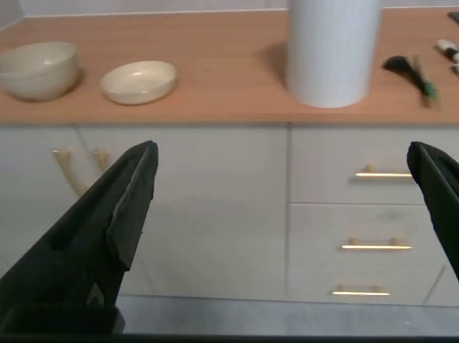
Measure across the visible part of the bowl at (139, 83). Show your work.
Physical span ≈ 12.7 cm
Edge pixels: (100, 83), (175, 83)
Apparent span = 175 - 100 = 75 px
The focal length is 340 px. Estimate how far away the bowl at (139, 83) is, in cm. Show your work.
Depth = focal length * physical span / apparent span = 340 * 12.7 / 75 = 57.6 cm
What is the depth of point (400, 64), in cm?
58.7
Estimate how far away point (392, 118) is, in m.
0.51
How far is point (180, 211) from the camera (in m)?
0.70
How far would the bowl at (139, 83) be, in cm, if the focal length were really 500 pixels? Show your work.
Depth = focal length * physical span / apparent span = 500 * 12.7 / 75 = 84.7 cm
